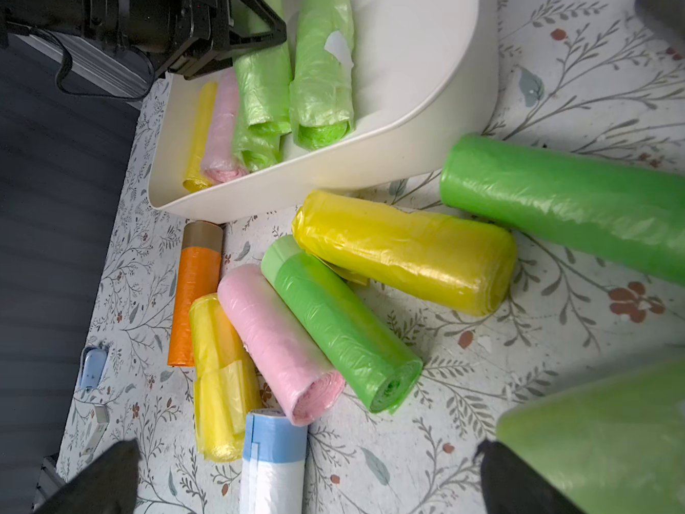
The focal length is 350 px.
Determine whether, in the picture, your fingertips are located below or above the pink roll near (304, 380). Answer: below
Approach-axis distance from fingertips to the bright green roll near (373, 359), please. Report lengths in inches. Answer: 3.8
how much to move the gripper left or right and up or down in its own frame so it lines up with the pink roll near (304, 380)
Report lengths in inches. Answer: 0.2 left, 3.1 down
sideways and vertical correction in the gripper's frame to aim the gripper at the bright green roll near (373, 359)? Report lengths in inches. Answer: 1.4 right, 2.0 down
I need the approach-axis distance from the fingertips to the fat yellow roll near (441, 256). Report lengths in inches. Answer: 4.4
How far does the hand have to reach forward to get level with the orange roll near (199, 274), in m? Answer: 0.266
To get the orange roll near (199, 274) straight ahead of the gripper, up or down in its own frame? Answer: down
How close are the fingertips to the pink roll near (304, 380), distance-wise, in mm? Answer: 135
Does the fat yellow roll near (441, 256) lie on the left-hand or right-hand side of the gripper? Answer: right
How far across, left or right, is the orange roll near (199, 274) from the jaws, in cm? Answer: 12.4 left
